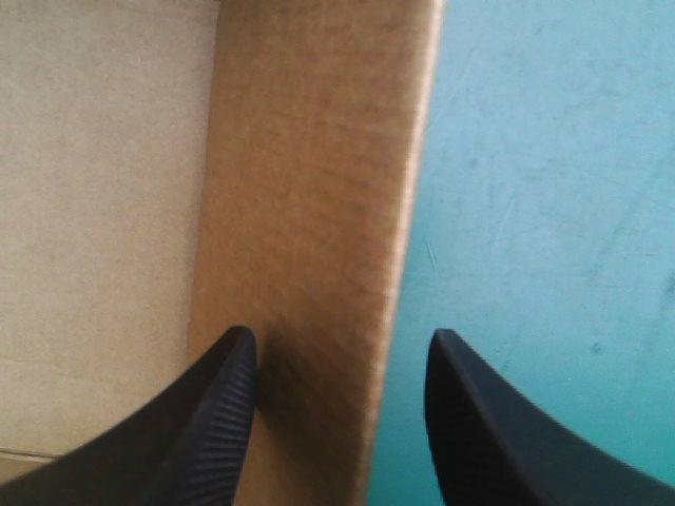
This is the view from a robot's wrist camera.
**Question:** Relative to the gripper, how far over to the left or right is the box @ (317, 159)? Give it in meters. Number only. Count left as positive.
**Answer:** 0.005

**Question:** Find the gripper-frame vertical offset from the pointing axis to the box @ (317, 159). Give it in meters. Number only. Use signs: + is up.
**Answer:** 0.049

